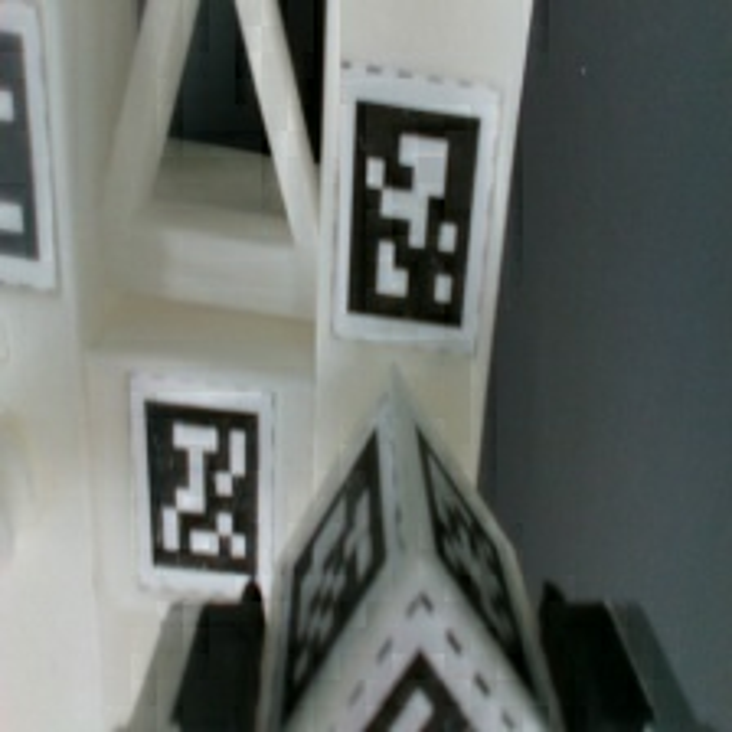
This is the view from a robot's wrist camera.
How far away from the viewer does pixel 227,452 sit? around 9.7 centimetres
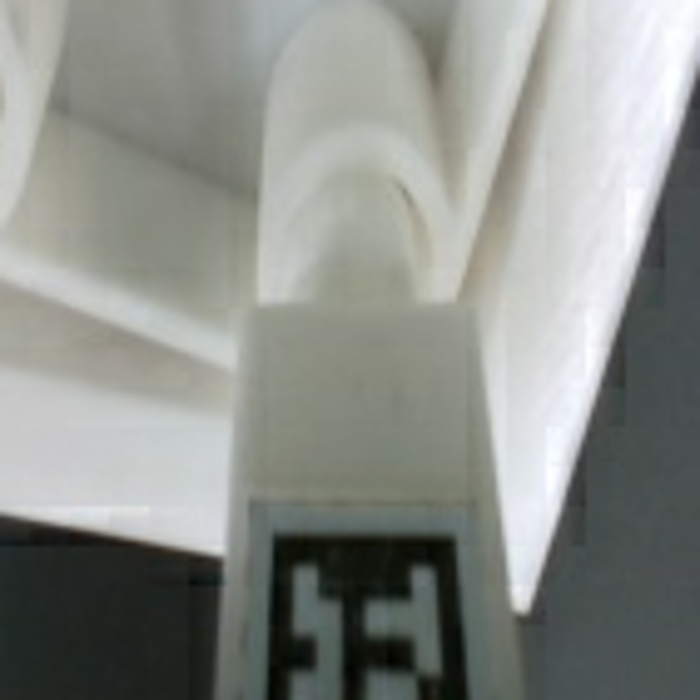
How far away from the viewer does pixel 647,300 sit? around 17.0 centimetres
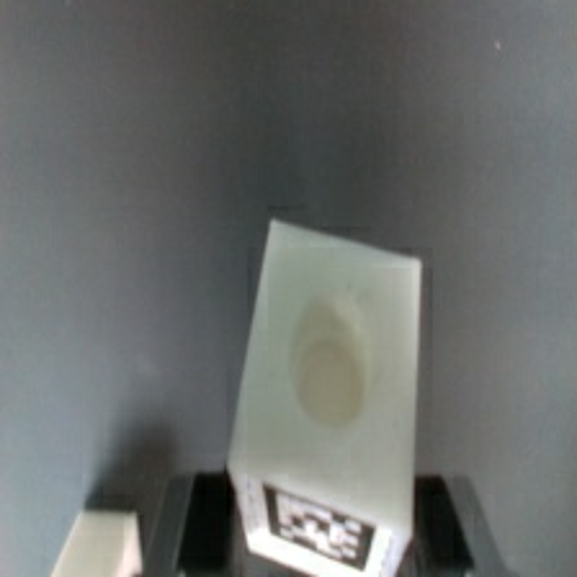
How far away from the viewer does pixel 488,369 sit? around 12.8 centimetres
